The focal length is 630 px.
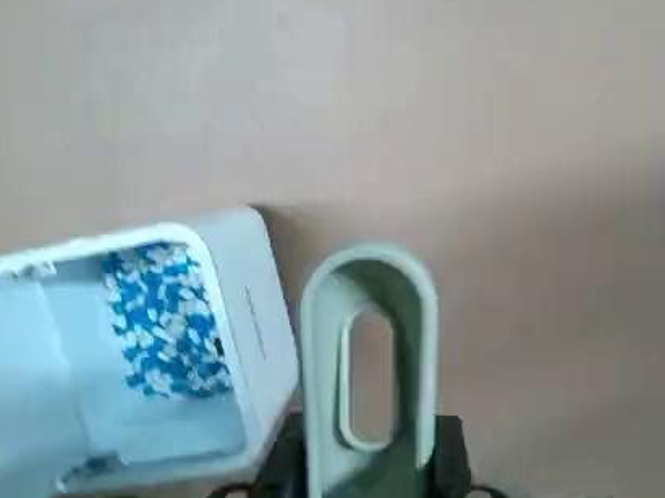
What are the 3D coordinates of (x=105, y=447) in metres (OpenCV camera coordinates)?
(-0.147, 0.130, 0.431)

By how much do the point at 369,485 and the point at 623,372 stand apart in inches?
14.13

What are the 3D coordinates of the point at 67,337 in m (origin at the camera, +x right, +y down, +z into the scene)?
(-0.172, 0.058, 0.435)

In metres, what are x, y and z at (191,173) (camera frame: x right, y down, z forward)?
(-0.101, -0.055, 0.475)

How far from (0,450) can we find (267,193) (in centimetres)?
22.5

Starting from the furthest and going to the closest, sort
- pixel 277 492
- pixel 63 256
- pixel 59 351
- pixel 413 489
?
1. pixel 59 351
2. pixel 63 256
3. pixel 413 489
4. pixel 277 492

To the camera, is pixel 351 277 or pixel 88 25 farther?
pixel 88 25

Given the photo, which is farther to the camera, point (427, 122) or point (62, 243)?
point (62, 243)

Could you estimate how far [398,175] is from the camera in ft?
1.457

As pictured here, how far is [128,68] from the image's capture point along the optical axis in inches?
18.39

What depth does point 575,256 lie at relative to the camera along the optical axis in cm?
43.0

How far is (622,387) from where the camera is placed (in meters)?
0.443

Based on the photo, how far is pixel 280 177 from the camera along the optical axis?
462 millimetres

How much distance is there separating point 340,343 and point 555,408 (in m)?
0.357

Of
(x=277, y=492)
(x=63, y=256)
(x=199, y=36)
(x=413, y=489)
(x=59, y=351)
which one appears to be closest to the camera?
(x=277, y=492)

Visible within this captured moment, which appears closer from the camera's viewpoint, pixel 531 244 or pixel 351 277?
pixel 351 277

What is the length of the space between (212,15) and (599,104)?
0.898 feet

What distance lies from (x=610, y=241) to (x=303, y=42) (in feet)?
0.841

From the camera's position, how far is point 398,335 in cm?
15.6

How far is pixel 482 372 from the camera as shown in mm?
462

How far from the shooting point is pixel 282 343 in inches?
17.58

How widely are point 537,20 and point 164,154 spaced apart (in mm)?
281

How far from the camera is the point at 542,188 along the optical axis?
425 mm
